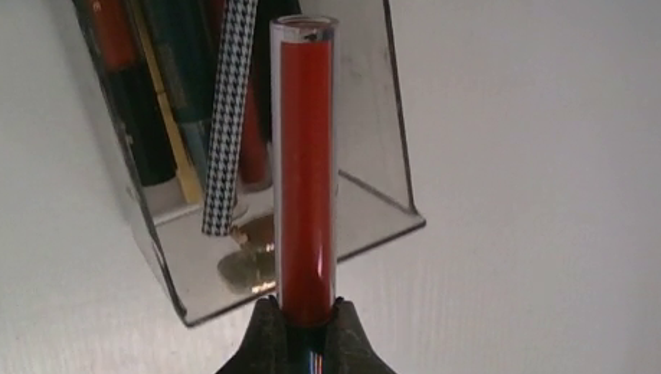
Relative to the camera, the spot at pixel <329, 343> sits at a depth of 110 millimeters.
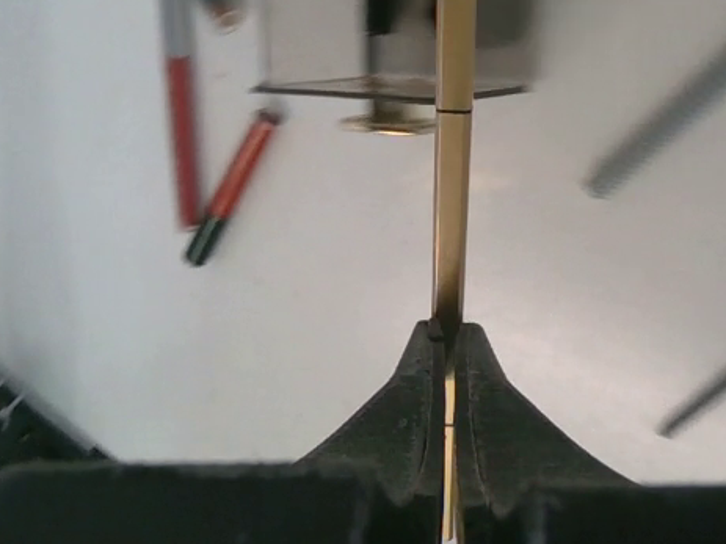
Relative to the camera, the spot at pixel <228, 438> sits at a depth of 429 millimeters.
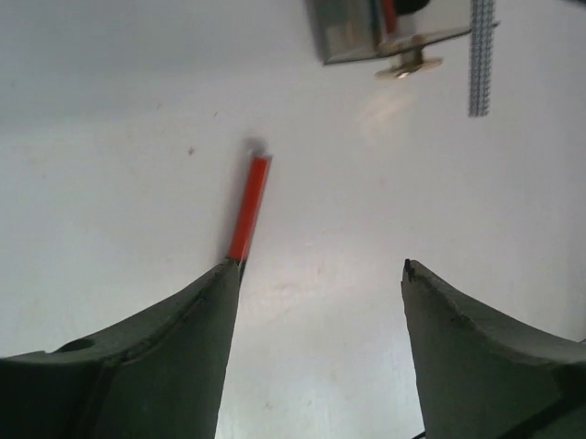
Relative to the camera, the spot at pixel <470, 244> sits at a depth of 338 millimeters.
